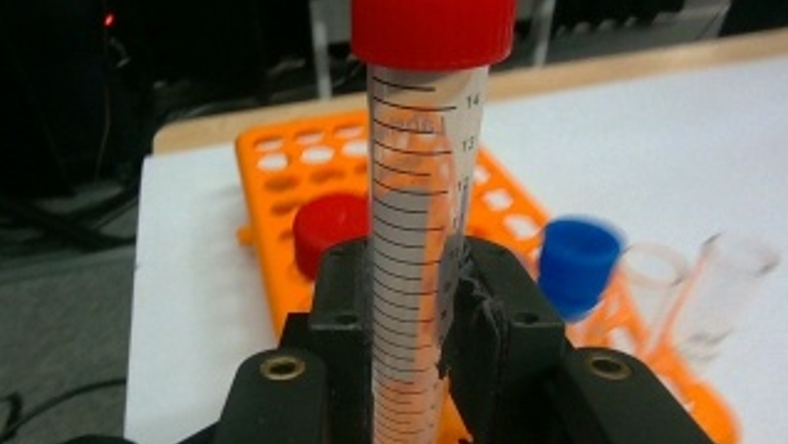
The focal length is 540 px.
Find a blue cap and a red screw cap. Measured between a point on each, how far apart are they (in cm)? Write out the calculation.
Blue cap: pixel (583, 239), depth ≈ 11.6 cm
Red screw cap: pixel (432, 13), depth ≈ 6.3 cm
Offset in the image plane ≈ 4.6 cm
Depth offset = 11.6 - 6.3 = 5.3 cm
Total distance = √(offset in the image plane² + depth offset²) = √(4.6² + 5.3²) = 7.0 cm
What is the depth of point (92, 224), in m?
1.378
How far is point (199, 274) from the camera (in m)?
0.289
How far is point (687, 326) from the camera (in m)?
0.145
